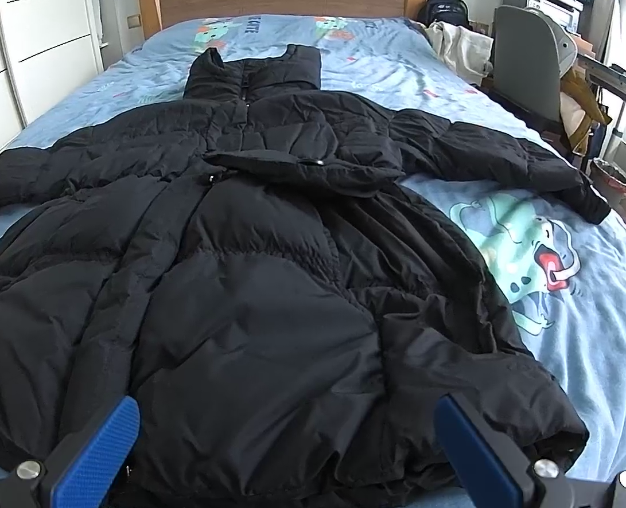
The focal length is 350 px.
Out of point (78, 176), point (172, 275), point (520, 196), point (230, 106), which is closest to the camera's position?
point (172, 275)

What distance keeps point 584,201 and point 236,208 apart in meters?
0.48

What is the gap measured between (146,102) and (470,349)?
84.9cm

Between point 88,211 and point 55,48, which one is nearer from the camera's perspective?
point 88,211

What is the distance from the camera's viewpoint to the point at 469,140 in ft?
1.49

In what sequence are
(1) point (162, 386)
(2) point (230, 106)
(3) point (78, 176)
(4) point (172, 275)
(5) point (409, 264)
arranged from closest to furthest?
(1) point (162, 386) < (4) point (172, 275) < (5) point (409, 264) < (3) point (78, 176) < (2) point (230, 106)

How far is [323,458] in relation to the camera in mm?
139

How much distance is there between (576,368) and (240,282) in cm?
31.4

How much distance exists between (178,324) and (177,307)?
14 mm

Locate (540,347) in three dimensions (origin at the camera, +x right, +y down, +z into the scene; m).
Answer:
(0.216, 0.081, 0.273)

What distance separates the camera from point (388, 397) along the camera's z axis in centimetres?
17.1

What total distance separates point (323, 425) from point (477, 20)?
7.418 feet

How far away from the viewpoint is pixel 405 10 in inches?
60.63

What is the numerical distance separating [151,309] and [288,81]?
0.57 meters

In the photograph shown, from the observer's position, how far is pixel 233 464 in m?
0.14

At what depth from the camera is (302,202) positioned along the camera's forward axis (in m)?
0.32

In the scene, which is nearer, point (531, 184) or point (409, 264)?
point (409, 264)

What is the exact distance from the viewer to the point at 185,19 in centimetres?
156.1

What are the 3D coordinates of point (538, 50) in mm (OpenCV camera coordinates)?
(900, -828, 1008)

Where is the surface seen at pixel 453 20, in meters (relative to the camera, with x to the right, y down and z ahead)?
(0.752, -1.242, 1.445)

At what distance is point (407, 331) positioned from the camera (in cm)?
22.6

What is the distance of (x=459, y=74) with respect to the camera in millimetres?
1439

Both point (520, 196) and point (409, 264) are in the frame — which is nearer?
point (409, 264)
